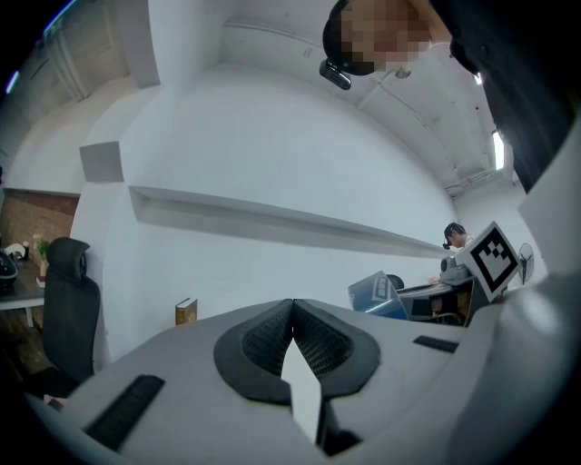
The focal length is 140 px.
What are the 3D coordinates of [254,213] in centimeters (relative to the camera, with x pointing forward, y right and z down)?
(74.9, -20.8, -9.9)

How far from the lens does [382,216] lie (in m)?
0.90

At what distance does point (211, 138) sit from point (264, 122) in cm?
34.3

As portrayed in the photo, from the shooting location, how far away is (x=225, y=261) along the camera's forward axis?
65.7cm

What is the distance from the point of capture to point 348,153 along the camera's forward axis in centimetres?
90.9

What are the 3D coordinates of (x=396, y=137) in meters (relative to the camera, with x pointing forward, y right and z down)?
(1.453, 1.501, -1.352)

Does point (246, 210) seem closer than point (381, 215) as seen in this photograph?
Yes

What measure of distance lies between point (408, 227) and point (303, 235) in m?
1.00

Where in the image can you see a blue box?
(376,292)

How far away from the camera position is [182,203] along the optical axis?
0.62 metres

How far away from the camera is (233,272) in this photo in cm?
66.0

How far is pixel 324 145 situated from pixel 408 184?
115.1 cm

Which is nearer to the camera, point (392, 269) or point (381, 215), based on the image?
point (381, 215)

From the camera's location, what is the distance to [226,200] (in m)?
0.59

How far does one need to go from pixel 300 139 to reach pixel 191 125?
66.0 cm

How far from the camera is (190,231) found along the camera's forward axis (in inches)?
24.40

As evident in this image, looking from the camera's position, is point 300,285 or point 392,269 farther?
point 392,269

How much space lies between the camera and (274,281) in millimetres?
719
